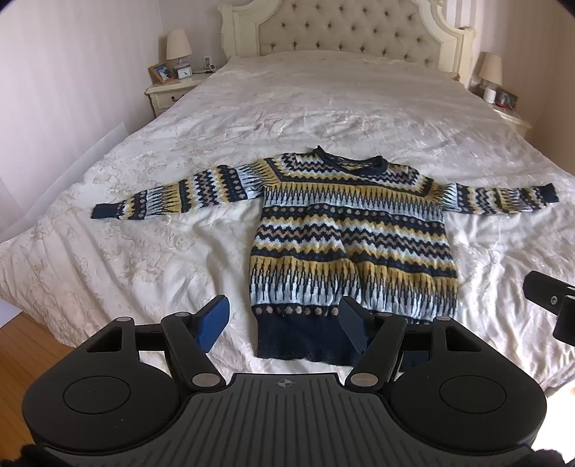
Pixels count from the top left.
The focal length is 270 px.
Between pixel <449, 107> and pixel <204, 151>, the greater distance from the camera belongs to pixel <449, 107>.
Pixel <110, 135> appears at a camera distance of one thousand three hundred nine millimetres.
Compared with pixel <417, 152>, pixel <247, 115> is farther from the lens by one hundred seventy millimetres.
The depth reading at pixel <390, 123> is eight hundred forty-four millimetres.
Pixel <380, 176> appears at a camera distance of six hundred eleven millimetres.
